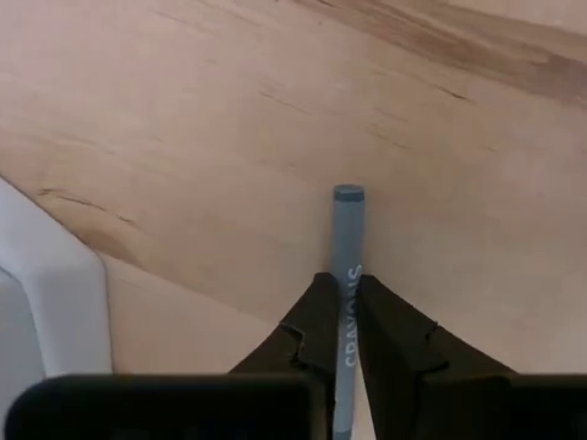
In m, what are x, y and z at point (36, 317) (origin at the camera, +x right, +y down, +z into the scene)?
(-0.072, 0.027, 0.114)

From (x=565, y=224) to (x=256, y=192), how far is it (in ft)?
0.23

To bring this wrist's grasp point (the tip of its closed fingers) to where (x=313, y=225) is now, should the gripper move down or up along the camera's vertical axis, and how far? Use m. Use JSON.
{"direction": "up", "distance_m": 0.018}

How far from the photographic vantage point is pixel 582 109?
0.08m

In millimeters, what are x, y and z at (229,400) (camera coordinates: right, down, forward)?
(-6, 16, 35)

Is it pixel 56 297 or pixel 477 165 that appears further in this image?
pixel 56 297

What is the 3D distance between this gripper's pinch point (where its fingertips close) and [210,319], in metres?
0.04

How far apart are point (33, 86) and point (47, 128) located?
11 mm

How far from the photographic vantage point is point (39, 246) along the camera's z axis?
11.3 cm

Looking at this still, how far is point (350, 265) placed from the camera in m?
0.10

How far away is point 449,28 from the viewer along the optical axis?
7.8cm

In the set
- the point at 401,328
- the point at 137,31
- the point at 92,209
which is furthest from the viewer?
the point at 92,209

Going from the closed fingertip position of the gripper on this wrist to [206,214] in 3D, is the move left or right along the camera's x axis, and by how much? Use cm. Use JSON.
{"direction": "left", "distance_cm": 3.8}

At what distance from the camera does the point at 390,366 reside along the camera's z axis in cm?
7.4

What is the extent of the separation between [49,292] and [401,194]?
9.9cm

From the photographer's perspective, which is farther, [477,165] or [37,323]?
[37,323]

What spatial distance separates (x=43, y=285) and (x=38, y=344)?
0.02 metres

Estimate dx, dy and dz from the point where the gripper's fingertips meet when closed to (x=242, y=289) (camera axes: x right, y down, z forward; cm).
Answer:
(-2.9, 0.0, 0.0)

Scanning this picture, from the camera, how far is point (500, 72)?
3.07 inches

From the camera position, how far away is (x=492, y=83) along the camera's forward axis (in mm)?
79

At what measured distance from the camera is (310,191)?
0.09 meters

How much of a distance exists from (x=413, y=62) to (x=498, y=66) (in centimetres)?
1.7

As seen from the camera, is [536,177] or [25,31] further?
[25,31]

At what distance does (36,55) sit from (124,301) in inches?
2.77

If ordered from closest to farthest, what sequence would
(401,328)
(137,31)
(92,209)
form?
(401,328) → (137,31) → (92,209)

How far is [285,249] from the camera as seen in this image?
0.331 feet

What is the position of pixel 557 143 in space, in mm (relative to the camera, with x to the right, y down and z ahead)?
(54, -16, 79)
